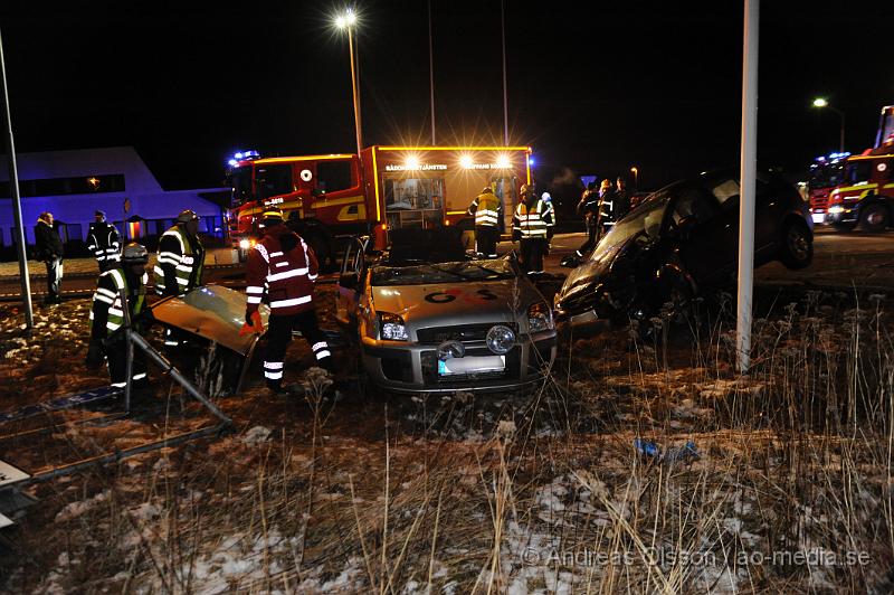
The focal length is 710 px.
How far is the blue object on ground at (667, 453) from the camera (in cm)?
406.6
